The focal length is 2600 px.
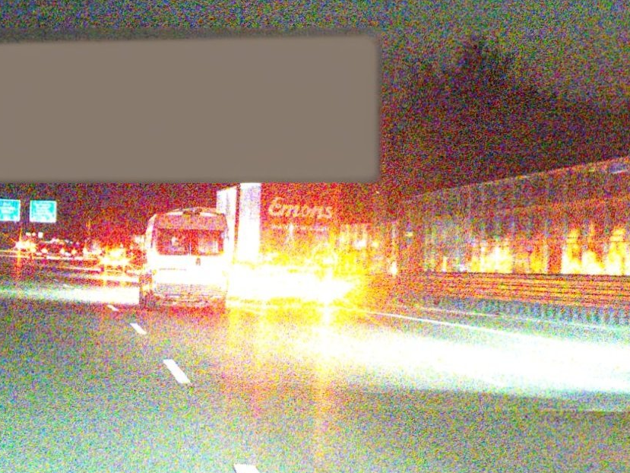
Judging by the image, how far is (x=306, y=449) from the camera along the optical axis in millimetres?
20106

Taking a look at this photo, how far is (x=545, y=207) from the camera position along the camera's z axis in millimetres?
77808

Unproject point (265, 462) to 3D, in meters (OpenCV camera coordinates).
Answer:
(-0.35, 1.61, 18.61)

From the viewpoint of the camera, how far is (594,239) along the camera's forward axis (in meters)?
71.1

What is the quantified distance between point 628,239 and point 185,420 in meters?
44.3

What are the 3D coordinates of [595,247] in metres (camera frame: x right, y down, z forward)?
(7.63, 0.31, 71.16)

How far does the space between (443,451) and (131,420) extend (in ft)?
13.7

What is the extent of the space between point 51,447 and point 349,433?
9.65 ft

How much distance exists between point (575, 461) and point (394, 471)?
184 cm

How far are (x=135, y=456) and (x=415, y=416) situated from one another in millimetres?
5469

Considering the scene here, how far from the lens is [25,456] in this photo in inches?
747

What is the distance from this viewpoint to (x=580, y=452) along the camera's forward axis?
66.4ft

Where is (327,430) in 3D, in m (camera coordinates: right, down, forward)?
(0.10, 1.64, 22.20)

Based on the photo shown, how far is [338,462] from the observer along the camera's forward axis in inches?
739

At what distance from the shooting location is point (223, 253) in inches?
2523

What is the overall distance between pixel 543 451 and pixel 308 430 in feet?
8.78

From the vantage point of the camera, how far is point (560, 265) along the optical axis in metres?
75.4

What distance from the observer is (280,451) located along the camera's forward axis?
1956 centimetres
